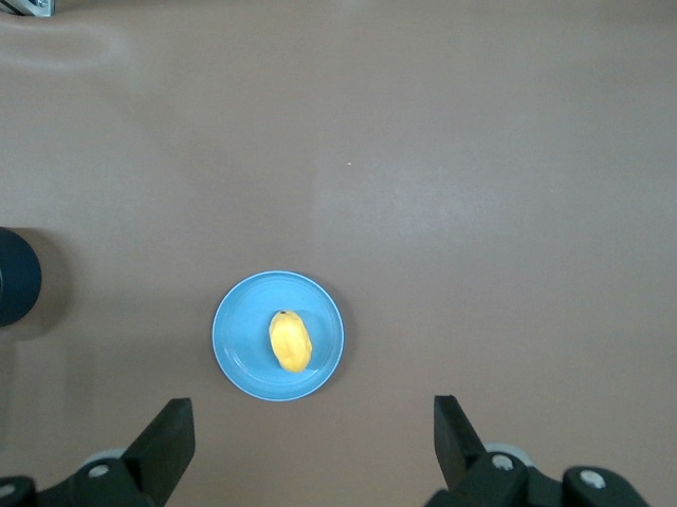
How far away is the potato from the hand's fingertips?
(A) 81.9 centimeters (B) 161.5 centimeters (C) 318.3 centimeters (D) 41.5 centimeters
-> D
